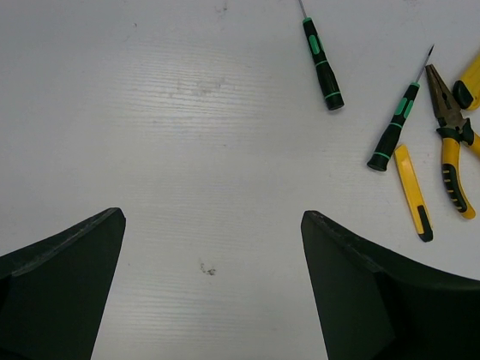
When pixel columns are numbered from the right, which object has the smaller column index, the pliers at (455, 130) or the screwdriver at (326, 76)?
The pliers.
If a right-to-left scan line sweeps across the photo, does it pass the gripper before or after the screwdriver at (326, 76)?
After.
